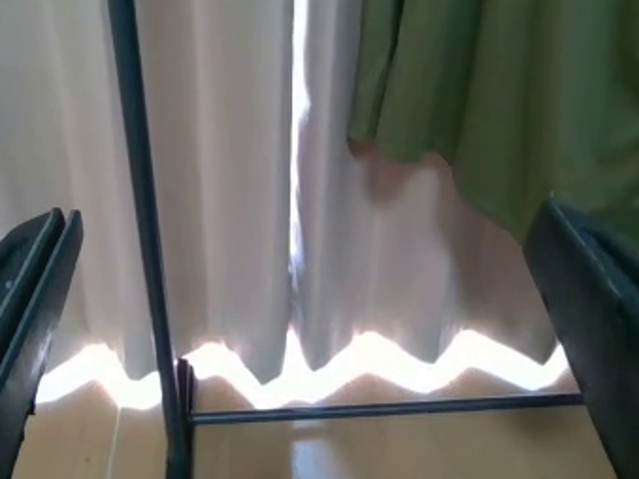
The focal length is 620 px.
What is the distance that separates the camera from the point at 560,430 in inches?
38.82

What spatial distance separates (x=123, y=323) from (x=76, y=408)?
0.171m

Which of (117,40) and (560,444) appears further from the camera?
(560,444)

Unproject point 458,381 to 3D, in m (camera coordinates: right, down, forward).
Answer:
(0.228, 0.235, 1.048)

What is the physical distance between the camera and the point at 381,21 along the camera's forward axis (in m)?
0.705

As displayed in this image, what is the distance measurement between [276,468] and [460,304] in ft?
1.263

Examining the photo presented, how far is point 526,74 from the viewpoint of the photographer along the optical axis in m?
0.606

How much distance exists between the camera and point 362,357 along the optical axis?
106.1 centimetres

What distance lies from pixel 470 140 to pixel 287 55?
228 millimetres

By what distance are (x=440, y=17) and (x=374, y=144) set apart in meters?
0.203

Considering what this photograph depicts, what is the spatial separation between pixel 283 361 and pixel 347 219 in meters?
0.278

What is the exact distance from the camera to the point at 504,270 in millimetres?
973

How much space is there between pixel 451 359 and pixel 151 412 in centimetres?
50.3

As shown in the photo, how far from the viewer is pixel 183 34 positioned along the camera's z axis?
2.418ft

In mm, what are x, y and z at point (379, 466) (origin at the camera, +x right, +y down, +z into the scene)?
(87, 335, 919)

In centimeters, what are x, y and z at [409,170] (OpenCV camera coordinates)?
(12.0, -9.3, 85.9)

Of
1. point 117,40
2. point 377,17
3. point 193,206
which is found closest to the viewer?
point 117,40

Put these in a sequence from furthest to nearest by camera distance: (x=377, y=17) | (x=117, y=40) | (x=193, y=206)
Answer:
1. (x=193, y=206)
2. (x=377, y=17)
3. (x=117, y=40)

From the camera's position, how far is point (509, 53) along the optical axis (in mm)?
613

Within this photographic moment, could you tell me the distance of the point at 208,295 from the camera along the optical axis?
983 mm

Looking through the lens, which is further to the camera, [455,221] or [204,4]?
[455,221]

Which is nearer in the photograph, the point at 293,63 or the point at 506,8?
the point at 506,8

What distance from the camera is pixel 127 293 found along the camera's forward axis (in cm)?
92.1
